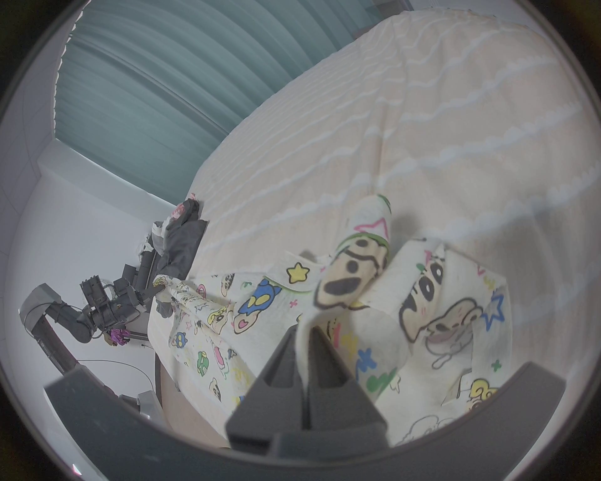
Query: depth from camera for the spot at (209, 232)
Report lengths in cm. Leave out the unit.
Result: 42
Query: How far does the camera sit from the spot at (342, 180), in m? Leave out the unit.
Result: 0.19
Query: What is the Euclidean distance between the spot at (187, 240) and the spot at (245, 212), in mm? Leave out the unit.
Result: 282
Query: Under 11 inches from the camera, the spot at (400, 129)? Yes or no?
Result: yes
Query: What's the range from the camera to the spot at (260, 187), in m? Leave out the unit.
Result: 0.32
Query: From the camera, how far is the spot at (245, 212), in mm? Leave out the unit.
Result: 321
